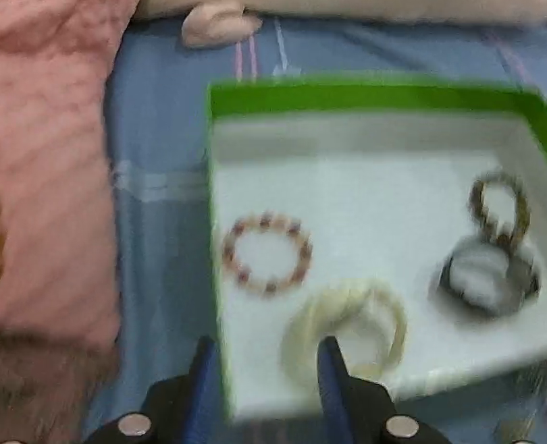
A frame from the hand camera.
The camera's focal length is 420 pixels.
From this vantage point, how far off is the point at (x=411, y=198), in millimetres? It's roughly 312 mm from the lens.
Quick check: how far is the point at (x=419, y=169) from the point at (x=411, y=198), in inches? About 1.3 in.
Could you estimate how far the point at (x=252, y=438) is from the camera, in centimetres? Close to 21.8 cm.
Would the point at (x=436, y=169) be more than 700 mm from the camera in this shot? No
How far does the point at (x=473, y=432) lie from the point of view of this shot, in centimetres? Around 22.0 cm.
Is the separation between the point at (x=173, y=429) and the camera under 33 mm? No
